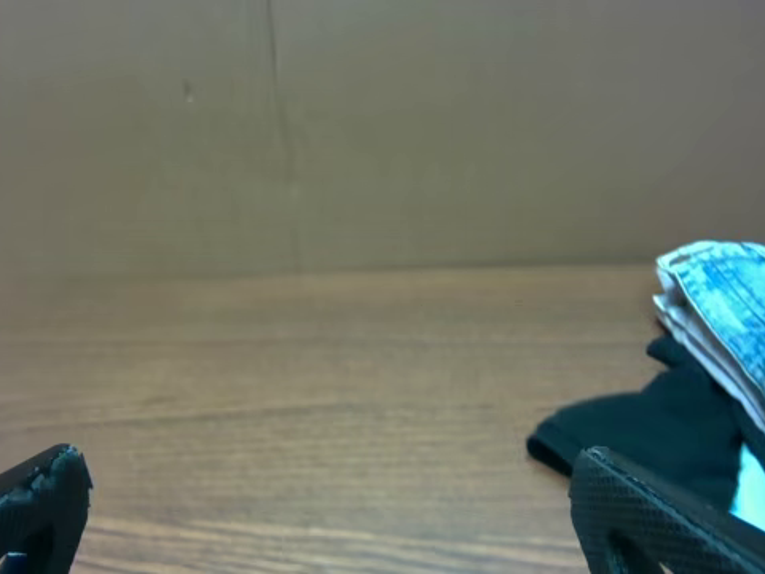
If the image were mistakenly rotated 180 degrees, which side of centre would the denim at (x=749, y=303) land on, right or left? left
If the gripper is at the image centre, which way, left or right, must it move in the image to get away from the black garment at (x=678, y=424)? left
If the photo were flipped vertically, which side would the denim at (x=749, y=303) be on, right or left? right
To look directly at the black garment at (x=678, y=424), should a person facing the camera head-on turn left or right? left
